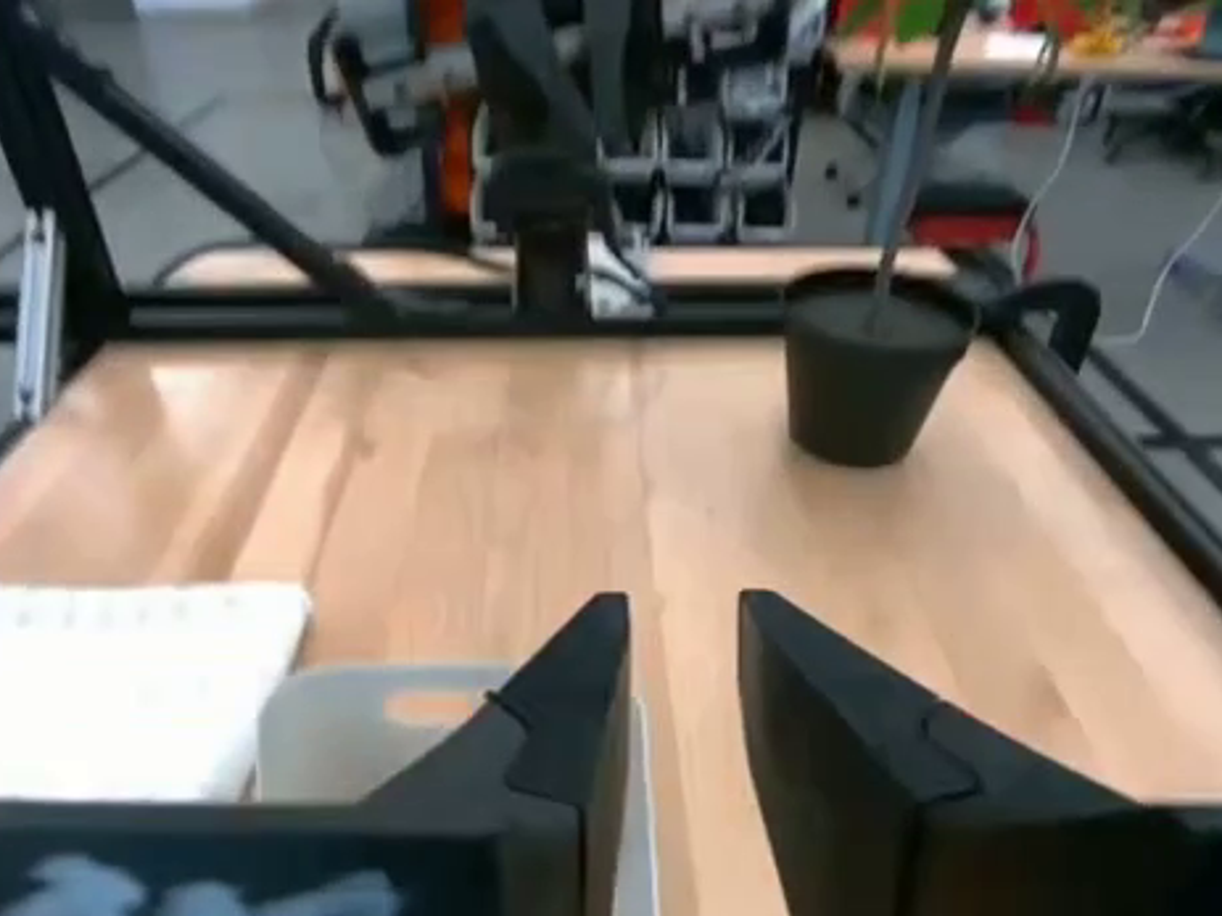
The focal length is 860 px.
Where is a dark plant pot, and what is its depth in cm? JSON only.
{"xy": [877, 365], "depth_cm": 49.6}
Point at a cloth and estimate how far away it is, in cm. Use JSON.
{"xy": [1, 690], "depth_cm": 39.1}
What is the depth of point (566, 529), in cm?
50.8
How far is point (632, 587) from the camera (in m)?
0.468
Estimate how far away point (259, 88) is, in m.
4.838
